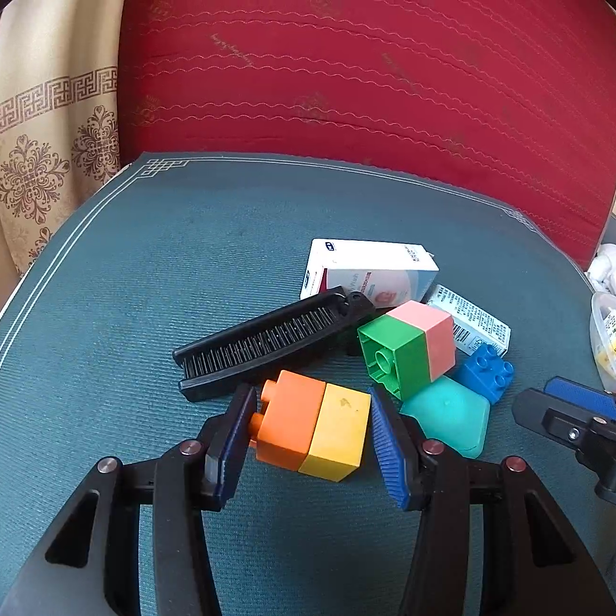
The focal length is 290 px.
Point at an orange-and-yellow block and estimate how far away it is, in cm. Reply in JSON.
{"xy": [312, 426], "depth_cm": 10.0}
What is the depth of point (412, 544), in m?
0.09
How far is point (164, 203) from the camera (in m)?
0.26
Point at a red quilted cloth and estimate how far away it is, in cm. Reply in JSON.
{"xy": [435, 112], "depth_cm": 43.8}
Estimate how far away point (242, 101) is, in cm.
39.9
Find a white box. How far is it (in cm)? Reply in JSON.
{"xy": [393, 275], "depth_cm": 15.5}
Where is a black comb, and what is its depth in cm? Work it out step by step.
Position in the image: (251, 351)
Endpoints: (181, 380), (373, 306)
Span in the image = sqrt((373 - 181)**2 + (380 - 306)**2) = 206 px
True span ~ 9.9 cm
Depth = focal length * true span / span in the image = 290 * 9.9 / 206 = 13.9 cm
